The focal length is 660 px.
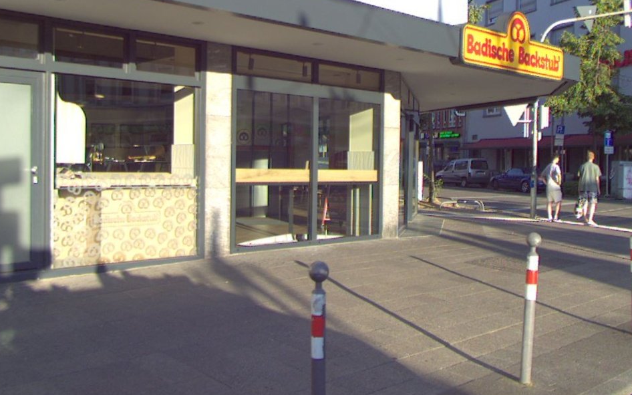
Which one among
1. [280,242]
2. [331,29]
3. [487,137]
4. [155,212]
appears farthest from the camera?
[487,137]

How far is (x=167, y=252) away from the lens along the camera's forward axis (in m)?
8.13

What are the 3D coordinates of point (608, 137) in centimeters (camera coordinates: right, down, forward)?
(1308, -262, 3070)

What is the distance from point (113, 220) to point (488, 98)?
36.3ft

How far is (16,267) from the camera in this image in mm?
6750

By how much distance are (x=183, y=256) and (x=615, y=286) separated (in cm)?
517

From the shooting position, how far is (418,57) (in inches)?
387

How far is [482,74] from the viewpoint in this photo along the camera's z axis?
462 inches

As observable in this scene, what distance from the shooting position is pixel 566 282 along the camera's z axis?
8.19 meters

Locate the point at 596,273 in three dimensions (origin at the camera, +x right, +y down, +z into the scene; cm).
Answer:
(362, 93, 891)

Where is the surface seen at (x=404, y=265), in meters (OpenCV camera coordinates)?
(1.11, 0.82, 8.58)

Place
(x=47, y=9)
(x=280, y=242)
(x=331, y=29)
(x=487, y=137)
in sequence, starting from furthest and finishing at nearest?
1. (x=487, y=137)
2. (x=280, y=242)
3. (x=331, y=29)
4. (x=47, y=9)

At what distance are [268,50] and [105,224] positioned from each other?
3189 millimetres

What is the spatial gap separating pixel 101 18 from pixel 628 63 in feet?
113

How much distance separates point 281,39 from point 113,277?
3.52m

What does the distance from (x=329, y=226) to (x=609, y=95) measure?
81.0ft

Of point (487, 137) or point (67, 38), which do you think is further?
point (487, 137)

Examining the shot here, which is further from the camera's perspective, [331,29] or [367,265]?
[367,265]

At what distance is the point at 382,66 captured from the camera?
10.7 metres

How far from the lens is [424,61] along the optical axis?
10242mm

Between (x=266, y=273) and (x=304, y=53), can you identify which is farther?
(x=304, y=53)

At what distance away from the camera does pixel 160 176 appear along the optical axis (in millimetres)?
7979

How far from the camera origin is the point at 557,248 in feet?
35.9
